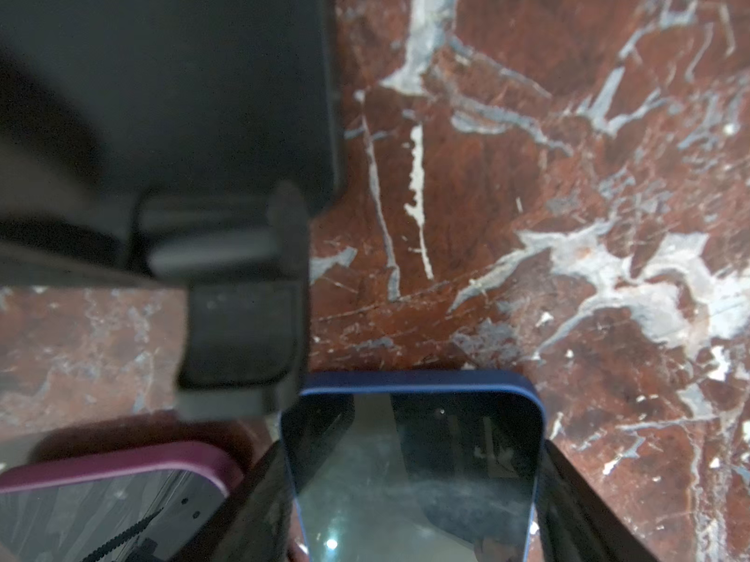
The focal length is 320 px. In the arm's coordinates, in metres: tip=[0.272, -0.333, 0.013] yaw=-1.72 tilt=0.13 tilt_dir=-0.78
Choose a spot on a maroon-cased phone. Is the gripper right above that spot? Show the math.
Maroon-cased phone: pixel (106, 490)
Going straight down, the gripper lands at: (417, 457)
Offset right in the image ≈ -0.087 m
Offset up in the image ≈ -0.001 m
Image right, in the arm's axes = (cos(yaw), sin(yaw)) = (cos(-1.72), sin(-1.72)) = (-0.149, -0.989)
Image up, in the arm's axes = (-sin(yaw), cos(yaw)) = (0.989, -0.149)
Move = offset right × image right + offset up × image up = -0.087 × (-0.149, -0.989) + (-0.001) × (0.989, -0.149) = (0.012, 0.086) m
Goal = tip + move = (0.272, -0.333) + (0.012, 0.086) = (0.284, -0.247) m
Distance to move = √(0.012² + 0.086²) = 0.087 m
Lined up (within 0.02 m)? 0.087 ≥ 0.02, so no
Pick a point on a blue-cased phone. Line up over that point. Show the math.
Blue-cased phone: pixel (417, 427)
Going straight down, the gripper lands at: (417, 457)
Offset right in the image ≈ -0.001 m
Offset up in the image ≈ 0.017 m
Image right, in the arm's axes = (cos(yaw), sin(yaw)) = (cos(-1.72), sin(-1.72)) = (-0.149, -0.989)
Image up, in the arm's axes = (-sin(yaw), cos(yaw)) = (0.989, -0.149)
Move = offset right × image right + offset up × image up = -0.001 × (-0.149, -0.989) + 0.017 × (0.989, -0.149) = (0.017, -0.002) m
Goal = tip + move = (0.272, -0.333) + (0.017, -0.002) = (0.289, -0.335) m
Distance to move = √(0.017² + (-0.002)²) = 0.017 m
Lined up before moving (within 0.02 m)? 0.017 < 0.02, so yes
